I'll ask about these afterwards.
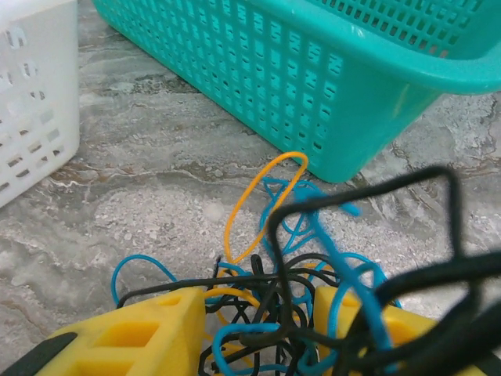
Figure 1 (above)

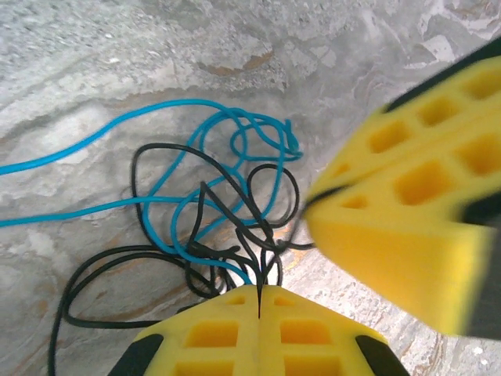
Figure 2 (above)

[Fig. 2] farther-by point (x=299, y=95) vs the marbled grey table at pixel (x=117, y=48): 1.5 inches
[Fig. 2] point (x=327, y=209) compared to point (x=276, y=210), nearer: point (x=327, y=209)
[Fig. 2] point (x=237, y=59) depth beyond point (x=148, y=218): 0.9 inches
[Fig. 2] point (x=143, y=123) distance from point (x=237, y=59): 2.0 inches
